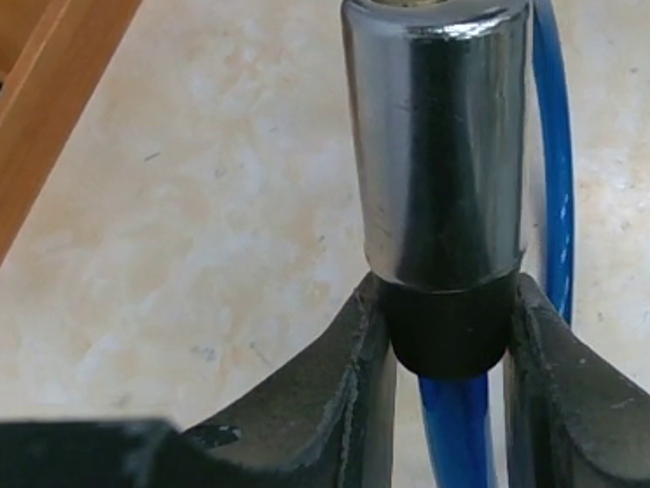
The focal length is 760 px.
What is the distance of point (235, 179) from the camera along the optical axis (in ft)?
1.138

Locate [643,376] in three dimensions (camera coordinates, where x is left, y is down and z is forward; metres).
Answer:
(-0.135, 0.057, 0.307)

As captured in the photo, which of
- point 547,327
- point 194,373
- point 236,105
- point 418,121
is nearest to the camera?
point 418,121

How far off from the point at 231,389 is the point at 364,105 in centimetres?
24.8

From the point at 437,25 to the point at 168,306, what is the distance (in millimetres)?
269

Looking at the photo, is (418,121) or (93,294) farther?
(93,294)

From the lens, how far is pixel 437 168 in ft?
0.315

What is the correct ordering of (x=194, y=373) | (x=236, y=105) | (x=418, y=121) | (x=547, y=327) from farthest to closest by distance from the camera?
1. (x=236, y=105)
2. (x=194, y=373)
3. (x=547, y=327)
4. (x=418, y=121)

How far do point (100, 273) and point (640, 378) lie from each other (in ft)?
0.772

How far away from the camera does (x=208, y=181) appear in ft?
1.142

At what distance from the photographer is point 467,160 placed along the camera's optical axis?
3.75 inches

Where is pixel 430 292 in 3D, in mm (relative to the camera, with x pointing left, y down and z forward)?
(-15, 7, 107)

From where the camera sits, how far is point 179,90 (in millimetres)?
359

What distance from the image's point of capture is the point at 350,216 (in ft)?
1.106

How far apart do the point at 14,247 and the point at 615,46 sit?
0.286 metres

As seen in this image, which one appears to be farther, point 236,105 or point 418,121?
point 236,105

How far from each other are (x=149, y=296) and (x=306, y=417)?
10.45 inches

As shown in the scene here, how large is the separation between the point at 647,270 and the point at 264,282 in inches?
6.58

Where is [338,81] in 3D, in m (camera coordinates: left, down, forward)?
(-0.007, -0.076, 0.351)

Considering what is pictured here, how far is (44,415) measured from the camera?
1.100 ft

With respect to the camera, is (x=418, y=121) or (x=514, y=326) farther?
(x=514, y=326)

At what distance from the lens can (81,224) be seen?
0.351 metres

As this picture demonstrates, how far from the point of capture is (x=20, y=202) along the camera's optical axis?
0.345 meters
